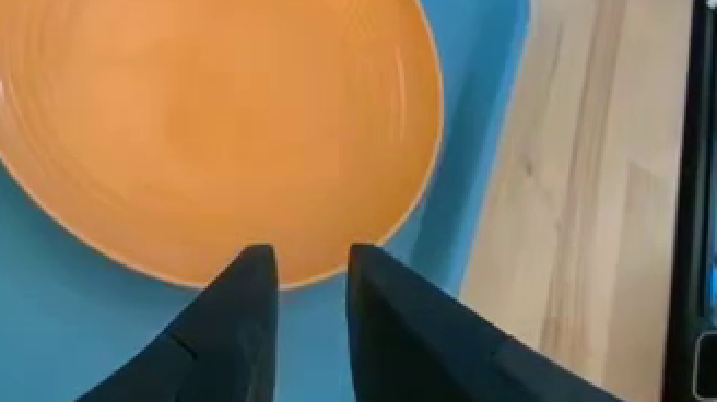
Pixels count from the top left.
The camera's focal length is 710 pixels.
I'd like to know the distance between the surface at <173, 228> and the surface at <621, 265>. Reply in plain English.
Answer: Estimated: 29.9 cm.
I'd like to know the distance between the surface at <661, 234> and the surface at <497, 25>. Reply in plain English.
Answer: Estimated: 17.9 cm.
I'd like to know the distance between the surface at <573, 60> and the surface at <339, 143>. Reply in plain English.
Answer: Estimated: 22.4 cm.
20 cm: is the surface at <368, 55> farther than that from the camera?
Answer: Yes
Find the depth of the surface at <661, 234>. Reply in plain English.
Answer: The camera is 51.2 cm from the surface at <661, 234>.
